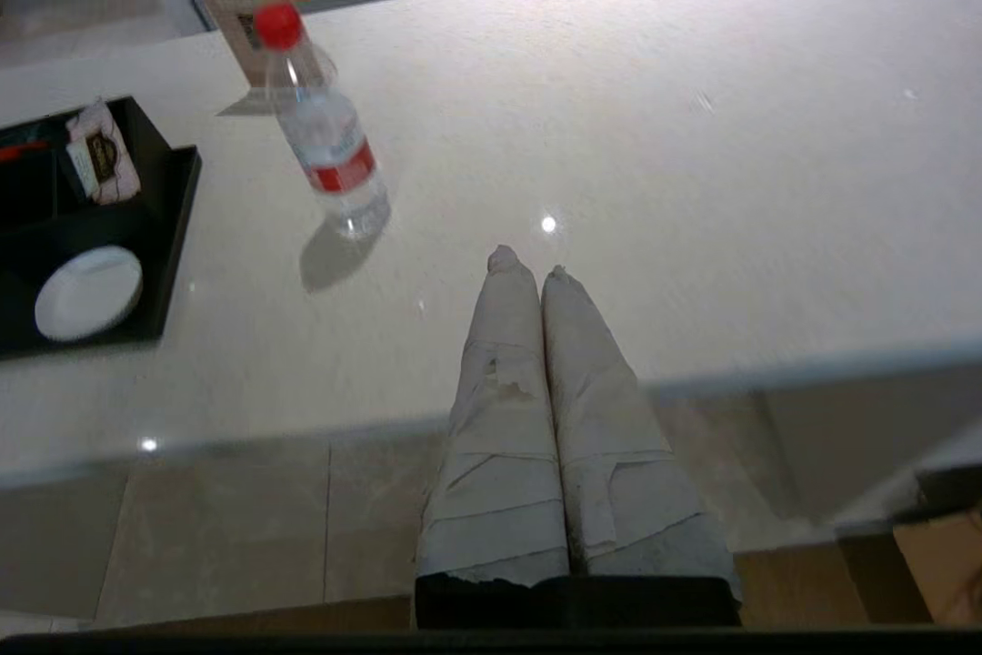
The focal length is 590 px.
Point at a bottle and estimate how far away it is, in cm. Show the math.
Position in the image: (314, 107)
Opposite edges: (286, 137), (352, 105)
Apparent span = √((352 − 286)² + (137 − 105)²) = 73 px
Actual span ≈ 5.7 cm
Distance = focal length × actual span ÷ apparent span = 590 × 5.7 ÷ 73 = 46.1 cm
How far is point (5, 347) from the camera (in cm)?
51.8
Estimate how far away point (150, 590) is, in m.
1.269
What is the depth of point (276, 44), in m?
0.417
